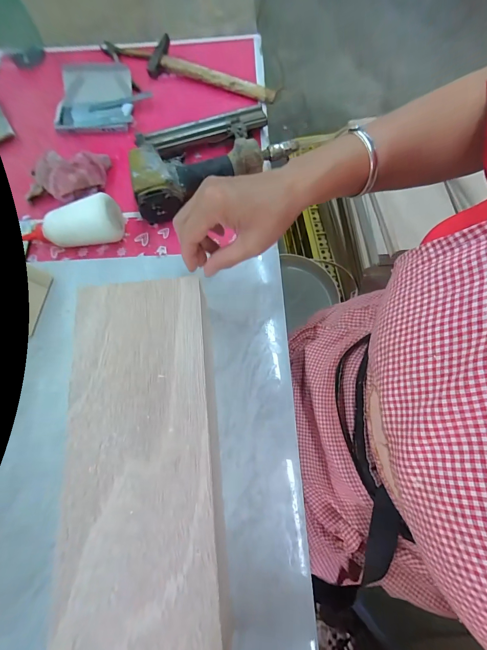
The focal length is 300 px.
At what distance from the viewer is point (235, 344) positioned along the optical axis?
383mm

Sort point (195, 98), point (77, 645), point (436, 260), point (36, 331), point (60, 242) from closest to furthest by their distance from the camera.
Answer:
point (436, 260) → point (77, 645) → point (36, 331) → point (60, 242) → point (195, 98)

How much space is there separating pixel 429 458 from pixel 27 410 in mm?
409

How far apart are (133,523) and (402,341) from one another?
0.246m

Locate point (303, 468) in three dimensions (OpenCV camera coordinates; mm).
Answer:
(76, 181, 380)

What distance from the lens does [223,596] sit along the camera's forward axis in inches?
11.63

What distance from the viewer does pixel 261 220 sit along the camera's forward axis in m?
0.266

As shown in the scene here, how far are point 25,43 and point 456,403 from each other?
2.952 feet

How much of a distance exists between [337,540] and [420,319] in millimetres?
290

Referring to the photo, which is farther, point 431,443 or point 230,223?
point 230,223

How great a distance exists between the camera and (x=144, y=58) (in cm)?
59.2

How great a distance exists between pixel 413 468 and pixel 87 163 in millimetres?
572

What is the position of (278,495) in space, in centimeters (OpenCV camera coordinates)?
(3.8, 18.7, 32.7)

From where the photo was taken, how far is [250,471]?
0.334m

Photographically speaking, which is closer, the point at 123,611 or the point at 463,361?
the point at 463,361

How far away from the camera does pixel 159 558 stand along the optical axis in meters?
0.233

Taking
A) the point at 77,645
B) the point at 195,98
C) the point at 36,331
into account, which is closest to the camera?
the point at 77,645

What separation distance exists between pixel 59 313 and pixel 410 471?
1.389ft

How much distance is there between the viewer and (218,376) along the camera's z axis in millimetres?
366

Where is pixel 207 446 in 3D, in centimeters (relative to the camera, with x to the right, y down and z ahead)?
(-3.1, 10.4, 25.8)

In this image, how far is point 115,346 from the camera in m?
0.288

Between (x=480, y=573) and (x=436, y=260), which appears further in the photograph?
(x=436, y=260)

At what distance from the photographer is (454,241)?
0.180 m
